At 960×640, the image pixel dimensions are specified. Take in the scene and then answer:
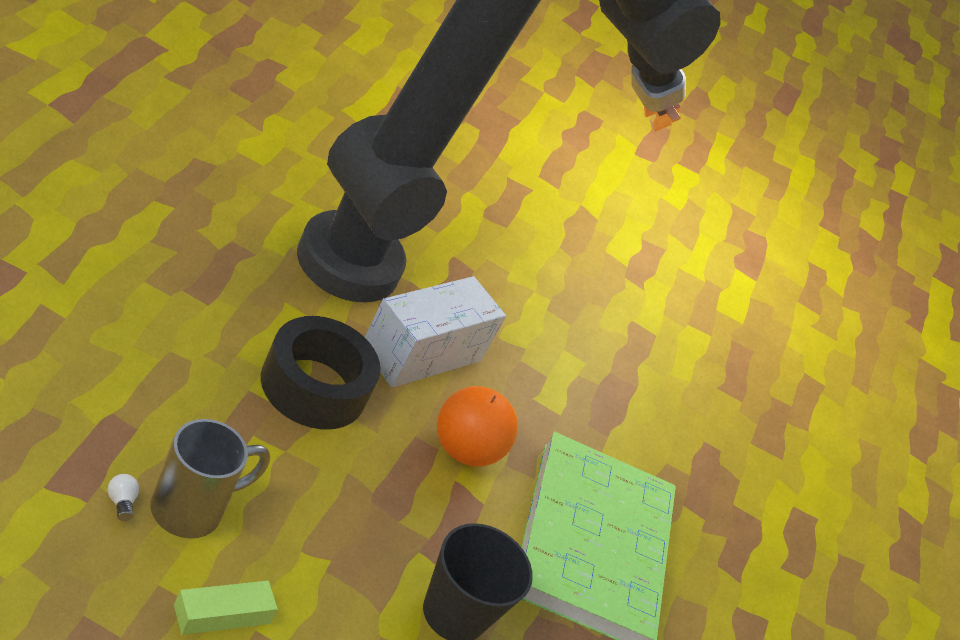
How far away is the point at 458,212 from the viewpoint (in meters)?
1.804

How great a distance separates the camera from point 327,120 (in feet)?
6.016

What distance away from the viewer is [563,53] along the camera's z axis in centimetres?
219.0

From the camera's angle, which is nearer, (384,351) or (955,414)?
(384,351)

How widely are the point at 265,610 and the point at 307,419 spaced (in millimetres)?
249

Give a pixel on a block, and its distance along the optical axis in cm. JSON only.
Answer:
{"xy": [225, 607], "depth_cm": 123.7}

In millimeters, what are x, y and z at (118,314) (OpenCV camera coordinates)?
(-370, -6, 1460)

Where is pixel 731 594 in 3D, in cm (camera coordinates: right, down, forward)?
(26.7, 29.2, 151.7)

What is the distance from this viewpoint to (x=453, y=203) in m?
1.813

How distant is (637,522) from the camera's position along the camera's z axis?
4.938ft

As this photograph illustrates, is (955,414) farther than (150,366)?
Yes

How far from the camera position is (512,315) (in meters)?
1.702

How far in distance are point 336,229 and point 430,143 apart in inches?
6.49

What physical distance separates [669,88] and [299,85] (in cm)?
49.6

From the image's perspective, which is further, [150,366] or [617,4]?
[617,4]

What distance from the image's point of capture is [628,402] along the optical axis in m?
1.672

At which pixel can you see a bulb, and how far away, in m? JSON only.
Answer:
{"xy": [123, 494], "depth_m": 1.280}

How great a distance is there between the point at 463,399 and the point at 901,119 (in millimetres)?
1336

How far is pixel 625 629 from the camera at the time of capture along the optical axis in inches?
55.22
